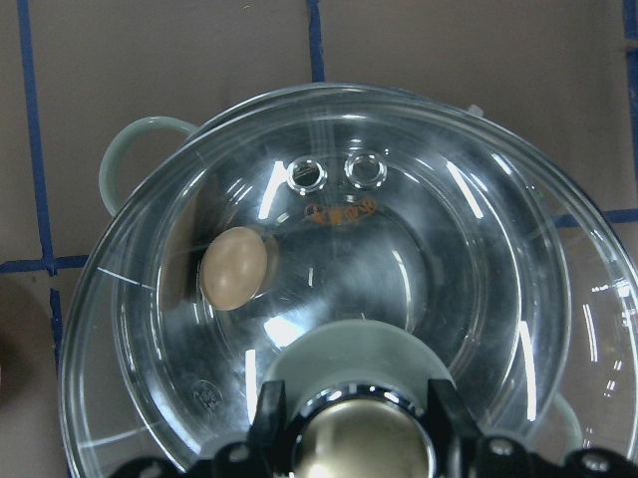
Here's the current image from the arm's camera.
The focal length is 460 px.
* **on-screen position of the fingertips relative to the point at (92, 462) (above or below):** above
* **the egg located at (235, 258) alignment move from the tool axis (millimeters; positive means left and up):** +60, +36
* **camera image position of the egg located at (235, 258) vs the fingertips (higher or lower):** higher
